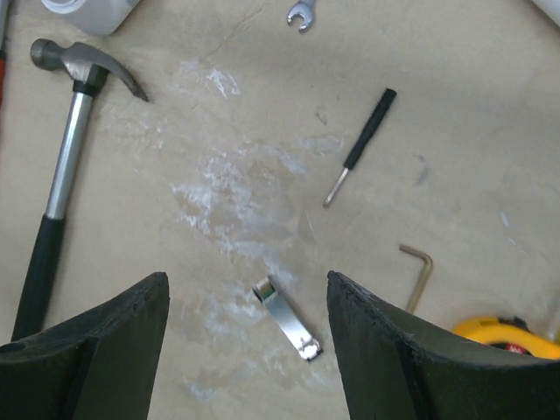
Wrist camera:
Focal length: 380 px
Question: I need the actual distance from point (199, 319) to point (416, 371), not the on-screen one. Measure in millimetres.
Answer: Around 209 mm

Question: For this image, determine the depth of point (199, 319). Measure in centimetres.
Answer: Around 25.7 cm

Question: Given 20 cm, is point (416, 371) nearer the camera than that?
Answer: Yes

